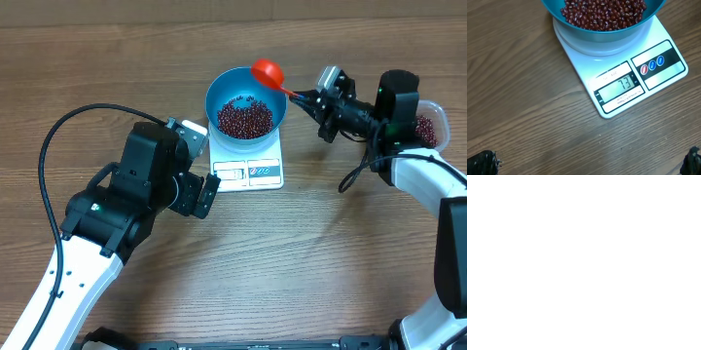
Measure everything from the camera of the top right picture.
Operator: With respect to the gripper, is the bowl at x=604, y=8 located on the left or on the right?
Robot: right
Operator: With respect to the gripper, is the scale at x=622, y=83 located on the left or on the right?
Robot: right
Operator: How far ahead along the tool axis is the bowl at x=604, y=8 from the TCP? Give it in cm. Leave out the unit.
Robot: 24.0
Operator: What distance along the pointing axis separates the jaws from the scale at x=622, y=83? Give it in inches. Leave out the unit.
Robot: 7.8
